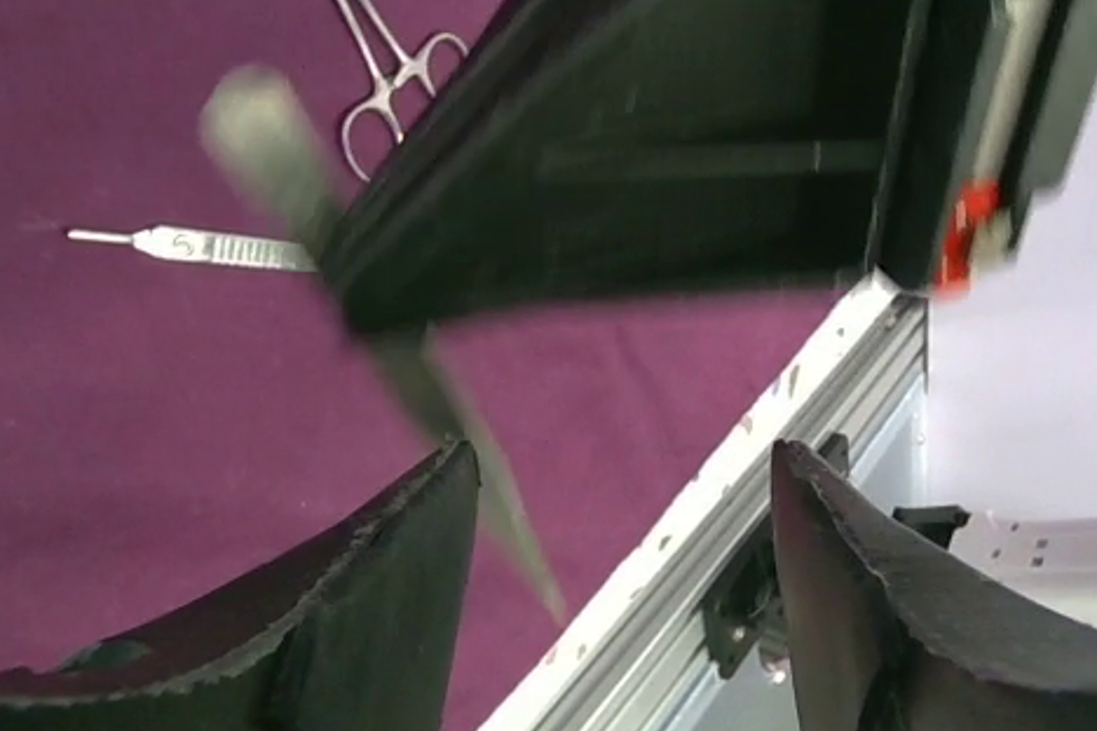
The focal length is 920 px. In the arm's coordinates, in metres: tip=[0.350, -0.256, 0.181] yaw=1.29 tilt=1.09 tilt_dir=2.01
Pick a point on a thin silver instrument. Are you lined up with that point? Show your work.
Thin silver instrument: at (162, 242)
Going straight down, the gripper lands at: (118, 310)
Offset right in the image ≈ 0.014 m
Offset up in the image ≈ 0.017 m
Image right, in the arm's axes = (cos(yaw), sin(yaw)) = (cos(1.29), sin(1.29)) = (0.277, 0.961)
Image up, in the arm's axes = (-sin(yaw), cos(yaw)) = (-0.961, 0.277)
Move = offset right * image right + offset up * image up = 0.014 * (0.277, 0.961) + 0.017 * (-0.961, 0.277) = (-0.012, 0.018) m
Goal = tip + move = (0.350, -0.256) + (-0.012, 0.018) = (0.338, -0.238) m
Distance to move = sqrt((-0.012)^2 + 0.018^2) = 0.022 m
Lined up (within 0.02 m)? 0.022 >= 0.02, so no
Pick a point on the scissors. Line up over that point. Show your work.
Scissors: at (413, 66)
Going straight down, the gripper lands at: (118, 310)
Offset right in the image ≈ 0.103 m
Offset up in the image ≈ 0.065 m
Image right, in the arm's axes = (cos(yaw), sin(yaw)) = (cos(1.29), sin(1.29)) = (0.277, 0.961)
Image up, in the arm's axes = (-sin(yaw), cos(yaw)) = (-0.961, 0.277)
Move = offset right * image right + offset up * image up = 0.103 * (0.277, 0.961) + 0.065 * (-0.961, 0.277) = (-0.034, 0.117) m
Goal = tip + move = (0.350, -0.256) + (-0.034, 0.117) = (0.316, -0.139) m
Distance to move = sqrt((-0.034)^2 + 0.117^2) = 0.122 m
Lined up to begin with (within 0.02 m)? 0.122 >= 0.02, so no
